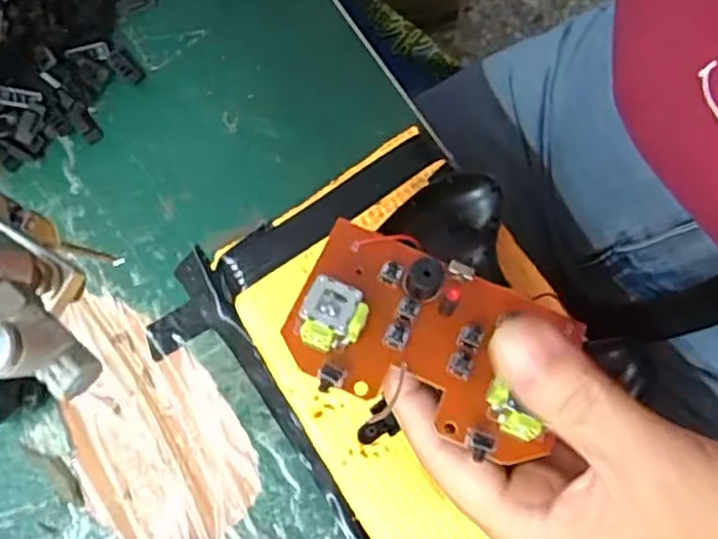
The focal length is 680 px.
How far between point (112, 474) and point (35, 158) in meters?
0.152

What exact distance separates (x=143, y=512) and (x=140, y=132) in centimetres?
17.5

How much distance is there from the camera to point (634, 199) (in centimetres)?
38.8

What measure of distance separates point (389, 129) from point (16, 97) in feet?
0.582

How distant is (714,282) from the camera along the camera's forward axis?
37.2 cm

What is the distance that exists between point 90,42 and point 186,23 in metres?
0.047

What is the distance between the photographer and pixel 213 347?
30.9 cm

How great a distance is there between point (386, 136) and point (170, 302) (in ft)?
0.415

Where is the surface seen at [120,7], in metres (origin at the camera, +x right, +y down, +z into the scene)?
(-0.118, -0.130, 0.339)

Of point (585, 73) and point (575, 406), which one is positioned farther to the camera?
point (585, 73)

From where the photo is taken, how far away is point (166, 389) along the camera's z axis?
30.7 centimetres

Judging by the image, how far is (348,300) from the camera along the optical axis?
0.688 ft

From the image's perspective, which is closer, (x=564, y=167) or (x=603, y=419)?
(x=603, y=419)

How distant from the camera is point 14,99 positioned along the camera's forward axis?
12.78 inches

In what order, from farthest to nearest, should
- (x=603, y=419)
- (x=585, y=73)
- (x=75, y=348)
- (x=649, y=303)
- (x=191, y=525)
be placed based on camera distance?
(x=585, y=73) > (x=649, y=303) > (x=191, y=525) > (x=603, y=419) > (x=75, y=348)

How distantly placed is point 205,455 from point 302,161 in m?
0.141

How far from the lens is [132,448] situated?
30.4 centimetres

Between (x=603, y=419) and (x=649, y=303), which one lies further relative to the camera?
(x=649, y=303)

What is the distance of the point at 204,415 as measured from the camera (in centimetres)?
30.4

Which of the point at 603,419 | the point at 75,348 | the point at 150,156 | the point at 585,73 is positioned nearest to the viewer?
the point at 75,348

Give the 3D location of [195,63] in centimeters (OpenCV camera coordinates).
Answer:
(-8.1, -10.2, 33.6)

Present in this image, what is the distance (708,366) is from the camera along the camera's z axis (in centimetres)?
41.7

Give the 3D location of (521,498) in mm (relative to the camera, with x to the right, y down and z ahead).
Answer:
(47, 66, 197)
